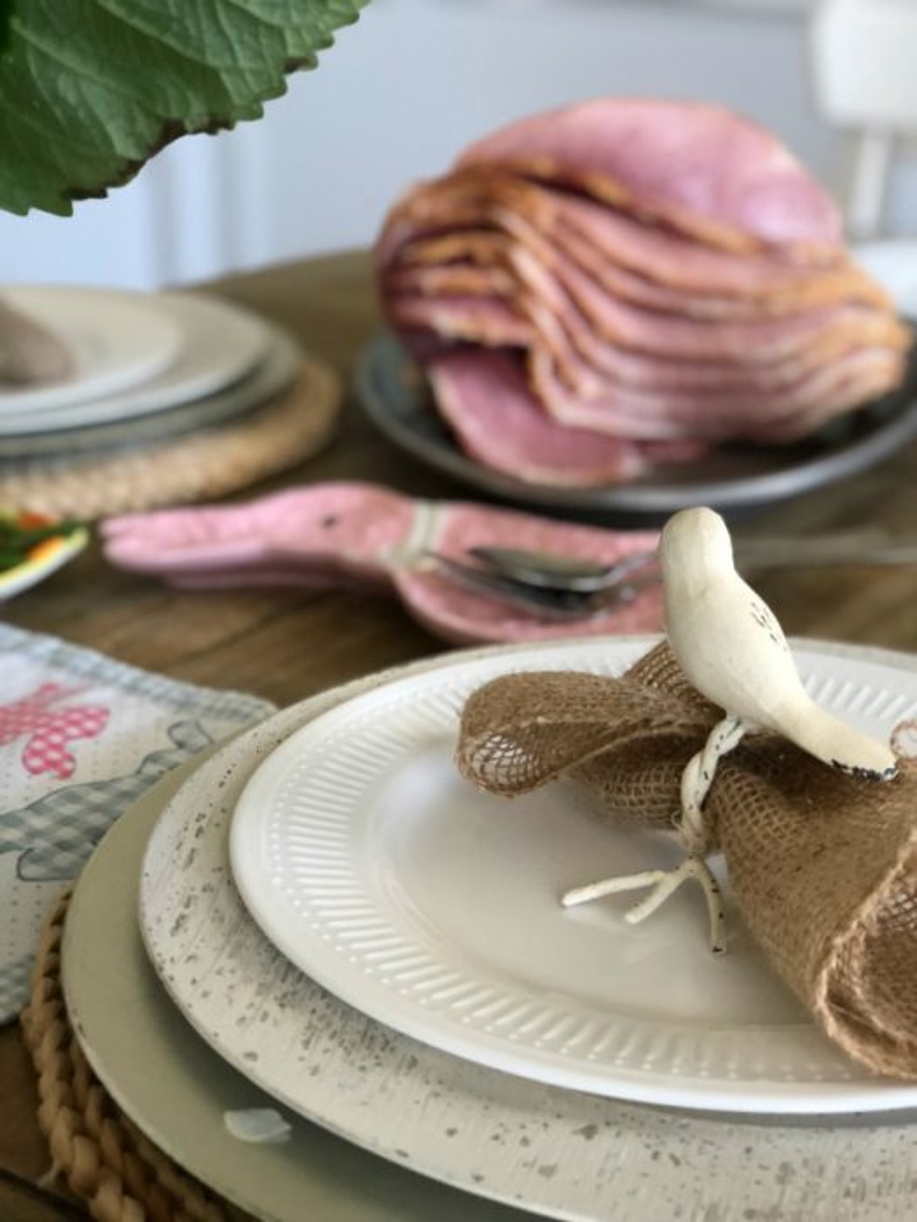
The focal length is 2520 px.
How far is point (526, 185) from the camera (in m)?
1.13
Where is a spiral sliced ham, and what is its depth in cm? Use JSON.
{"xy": [633, 294], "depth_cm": 111.8}
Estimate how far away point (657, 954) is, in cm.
69.5
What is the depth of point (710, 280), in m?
1.12
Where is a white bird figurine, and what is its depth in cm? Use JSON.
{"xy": [734, 683], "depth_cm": 70.5}
